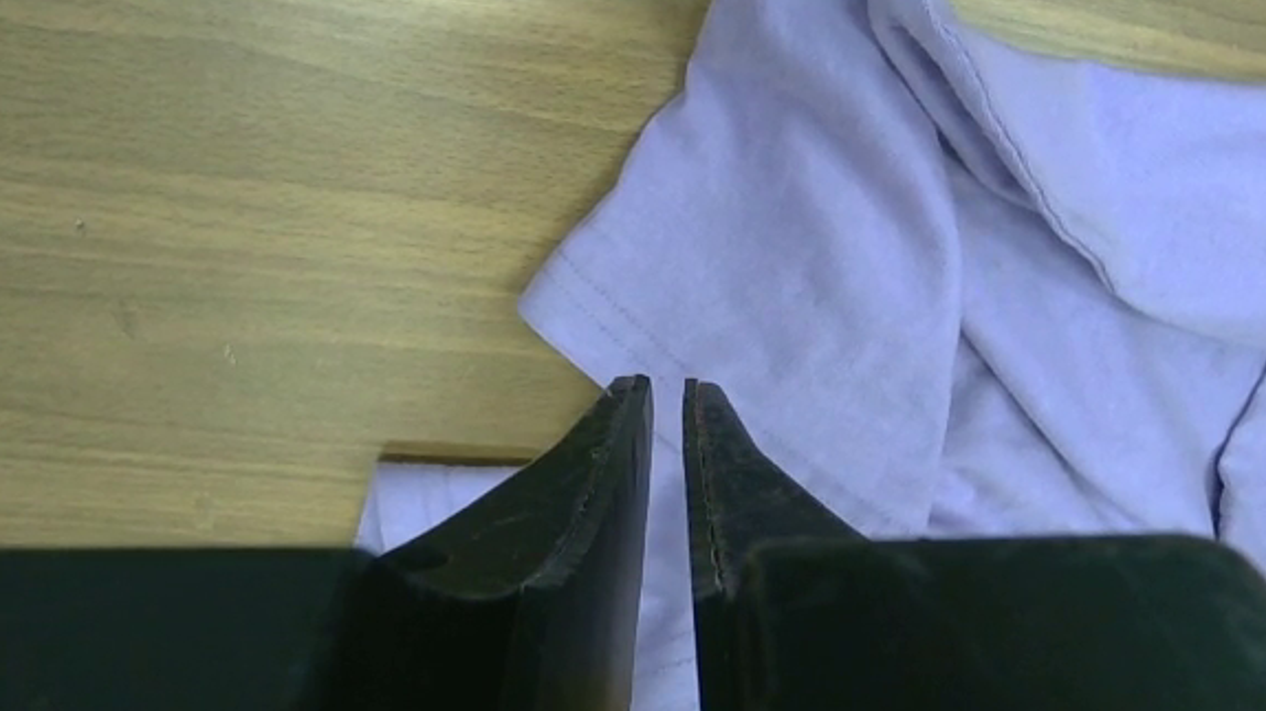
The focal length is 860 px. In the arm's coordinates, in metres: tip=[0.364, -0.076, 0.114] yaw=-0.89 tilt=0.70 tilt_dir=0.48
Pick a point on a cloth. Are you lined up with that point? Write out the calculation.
Cloth: at (1005, 289)
Where the gripper would land if lowered straight down: (622, 288)
Offset right in the image ≈ 0.115 m
Offset up in the image ≈ -0.004 m
Image right, in the arm's axes = (cos(yaw), sin(yaw)) = (cos(-0.89), sin(-0.89)) = (0.629, -0.777)
Image up, in the arm's axes = (-sin(yaw), cos(yaw)) = (0.777, 0.629)
Move = offset right × image right + offset up × image up = 0.115 × (0.629, -0.777) + (-0.004) × (0.777, 0.629) = (0.069, -0.092) m
Target = tip + move = (0.364, -0.076) + (0.069, -0.092) = (0.433, -0.168) m
Length of the move = √(0.069² + (-0.092)²) = 0.115 m
Lined up (within 0.02 m)? 0.115 ≥ 0.02, so no
